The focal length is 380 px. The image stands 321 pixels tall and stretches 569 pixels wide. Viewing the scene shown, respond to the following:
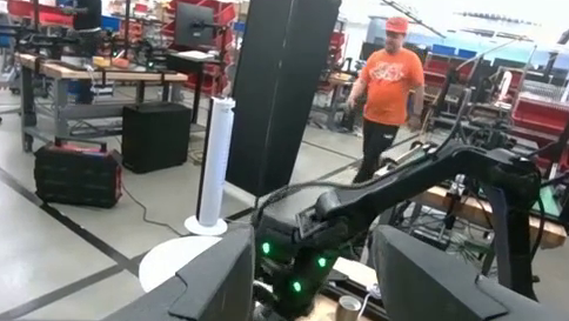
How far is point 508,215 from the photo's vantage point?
0.528 metres

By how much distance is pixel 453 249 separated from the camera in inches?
110.86

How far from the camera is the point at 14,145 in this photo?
11.967 ft

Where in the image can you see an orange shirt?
(388,81)

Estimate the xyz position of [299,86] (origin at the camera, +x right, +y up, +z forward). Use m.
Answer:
(0.128, 0.629, 3.290)

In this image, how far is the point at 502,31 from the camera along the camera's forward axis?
507.0 cm

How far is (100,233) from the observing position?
2.524 meters

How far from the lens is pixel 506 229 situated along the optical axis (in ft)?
1.776

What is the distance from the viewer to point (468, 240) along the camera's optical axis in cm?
287.3

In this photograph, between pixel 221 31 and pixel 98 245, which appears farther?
pixel 221 31

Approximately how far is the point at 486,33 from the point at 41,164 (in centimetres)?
540.6

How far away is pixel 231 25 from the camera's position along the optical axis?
4.902 metres

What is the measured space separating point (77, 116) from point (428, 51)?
4.702 m

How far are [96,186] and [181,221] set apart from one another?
0.681 m

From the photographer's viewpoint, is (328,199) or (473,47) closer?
(328,199)

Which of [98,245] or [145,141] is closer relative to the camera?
[98,245]

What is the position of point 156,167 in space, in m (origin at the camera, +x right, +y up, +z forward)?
(-1.242, -0.072, 3.714)

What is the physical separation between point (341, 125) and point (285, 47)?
3571mm
